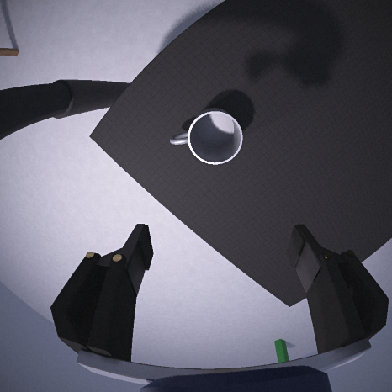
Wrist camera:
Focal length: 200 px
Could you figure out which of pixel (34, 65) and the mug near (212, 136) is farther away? Pixel (34, 65)
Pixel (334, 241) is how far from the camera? Roughly 50.5 cm
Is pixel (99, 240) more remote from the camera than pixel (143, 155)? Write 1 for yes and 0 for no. 1
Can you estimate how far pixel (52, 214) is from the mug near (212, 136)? Roughly 169.2 cm
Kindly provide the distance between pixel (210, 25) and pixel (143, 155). Roughly 30.2 cm
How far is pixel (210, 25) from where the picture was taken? Roughly 29.1 cm
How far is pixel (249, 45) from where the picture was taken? Roughly 30.4 cm
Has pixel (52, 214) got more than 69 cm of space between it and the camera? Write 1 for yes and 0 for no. 1
